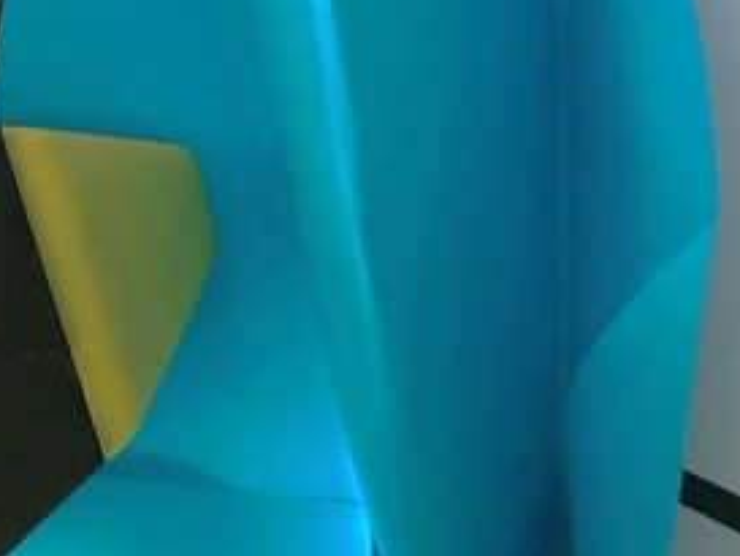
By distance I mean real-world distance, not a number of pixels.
est. distance the point at 546,413 to the point at 573,1 ... 0.05 m.
the point at 521,166 depth estimate ... 0.13 m.
spatial distance the point at 695,248 to the point at 570,196 ... 0.02 m.
true distance the point at 304,351 to the point at 521,166 ... 0.04 m.
